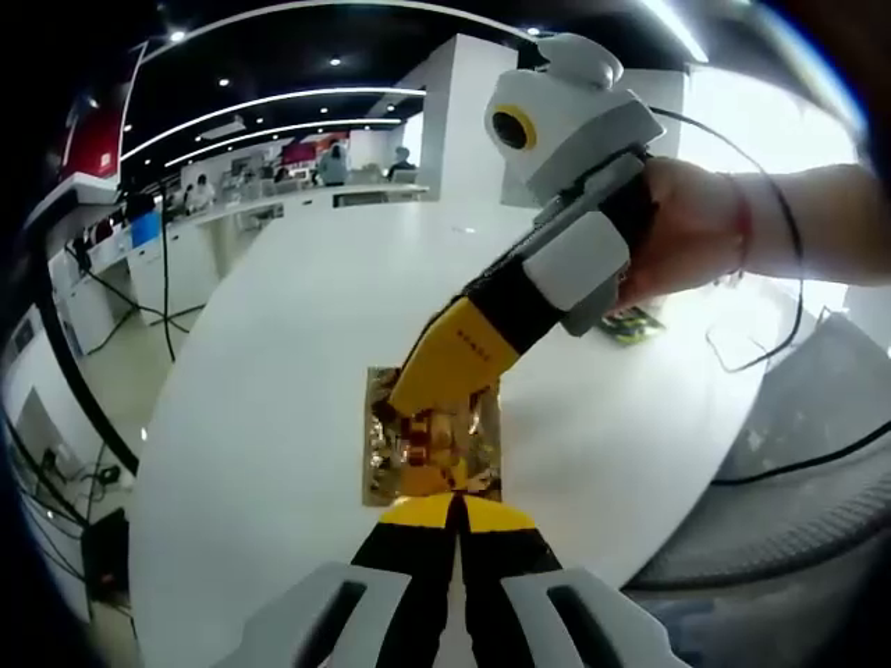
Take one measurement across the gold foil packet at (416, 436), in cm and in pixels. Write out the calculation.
Real size ≈ 6.0 cm
Edge pixels: (365, 436), (499, 436)
Size in pixels = 499 - 365 = 134 px
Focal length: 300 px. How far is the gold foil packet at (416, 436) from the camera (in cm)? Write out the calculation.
Depth = focal length * real size / size in pixels = 300 * 6.0 / 134 = 13.4 cm
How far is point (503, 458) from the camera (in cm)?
14.5
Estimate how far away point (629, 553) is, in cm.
9.9
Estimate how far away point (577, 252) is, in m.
0.082
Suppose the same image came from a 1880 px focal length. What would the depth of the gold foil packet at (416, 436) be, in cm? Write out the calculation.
Depth = focal length * real size / size in pixels = 1880 * 6.0 / 134 = 84.2 cm
